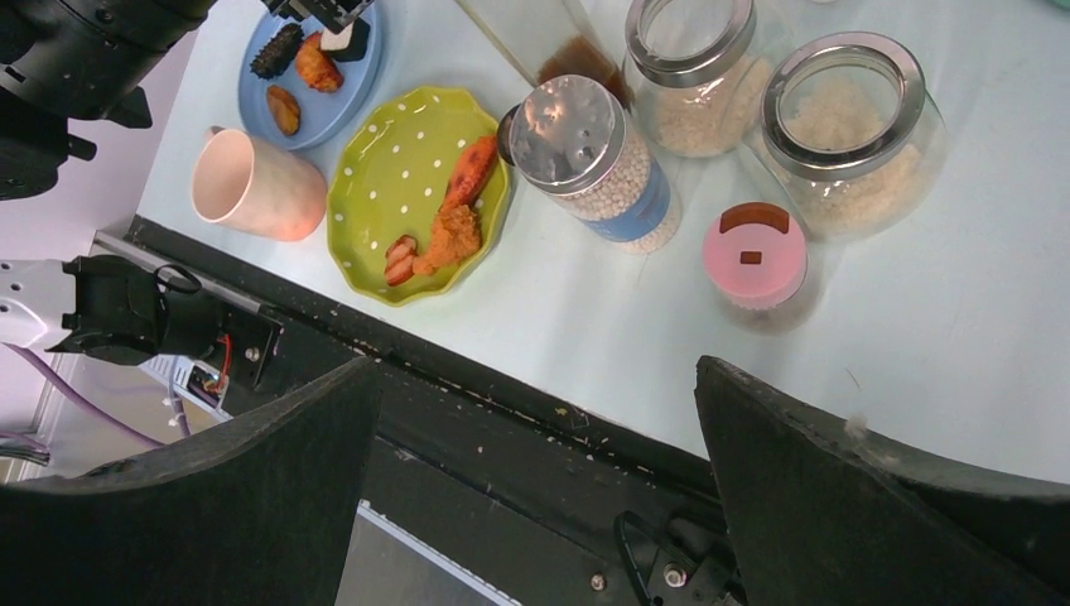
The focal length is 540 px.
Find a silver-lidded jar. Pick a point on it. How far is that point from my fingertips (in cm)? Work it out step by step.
Where the fingertips would meet: at (537, 367), depth ≈ 14.9 cm
Silver-lidded jar: at (577, 145), depth ≈ 25.8 cm
Ahead = object depth - fingertip depth = 25.8 - 14.9 = 10.9 cm
Right of the fingertips ≈ 1.8 cm
Down from the fingertips ≈ -9.3 cm
Total distance = √(ahead² + right² + down²) = √(10.9² + 1.8² + (-9.3)²) = 14.4 cm
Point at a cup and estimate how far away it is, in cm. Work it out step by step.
Location: (258, 186)
Opposite edges: (248, 233), (271, 145)
Span in pixels = √((271 - 248)² + (233 - 145)²) = 91 px
Real span ≈ 8.2 cm
Depth = focal length · real span / span in pixels = 540 · 8.2 / 91 = 48.7 cm
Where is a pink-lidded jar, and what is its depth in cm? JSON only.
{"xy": [756, 255], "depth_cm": 25.5}
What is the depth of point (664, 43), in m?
0.30
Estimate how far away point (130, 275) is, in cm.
48.5
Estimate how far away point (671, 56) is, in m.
0.29
